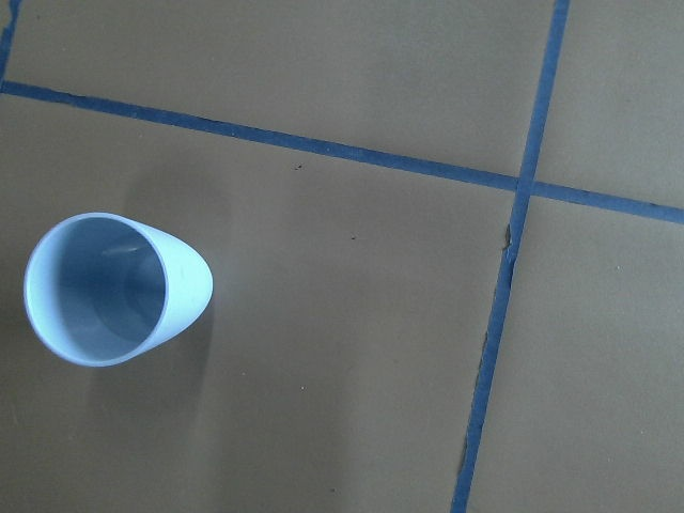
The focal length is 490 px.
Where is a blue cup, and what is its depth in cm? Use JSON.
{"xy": [106, 286], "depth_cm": 32.3}
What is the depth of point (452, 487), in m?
0.340
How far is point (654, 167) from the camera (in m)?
0.340
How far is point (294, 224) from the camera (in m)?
0.354
